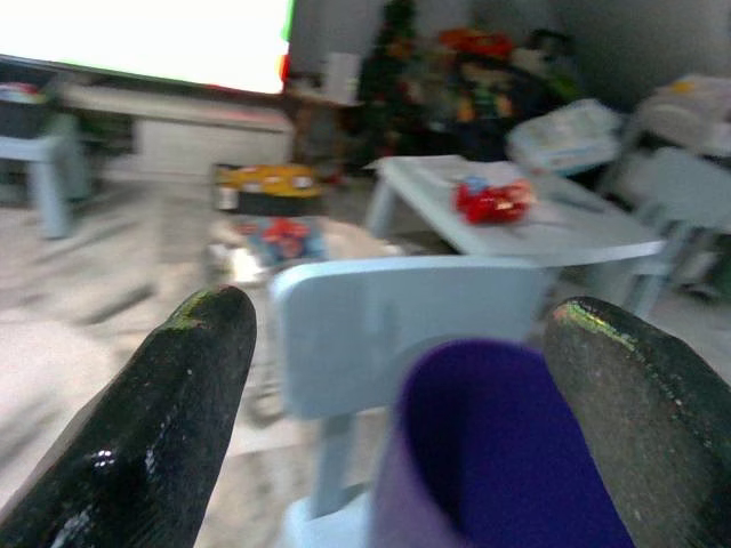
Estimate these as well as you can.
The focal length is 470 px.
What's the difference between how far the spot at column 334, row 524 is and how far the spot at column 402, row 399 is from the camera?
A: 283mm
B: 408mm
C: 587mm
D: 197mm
D
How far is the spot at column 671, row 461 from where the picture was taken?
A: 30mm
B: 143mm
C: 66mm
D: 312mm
C
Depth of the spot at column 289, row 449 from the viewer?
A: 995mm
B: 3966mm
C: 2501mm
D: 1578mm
A
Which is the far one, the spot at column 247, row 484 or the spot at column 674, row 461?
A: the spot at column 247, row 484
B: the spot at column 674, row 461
A
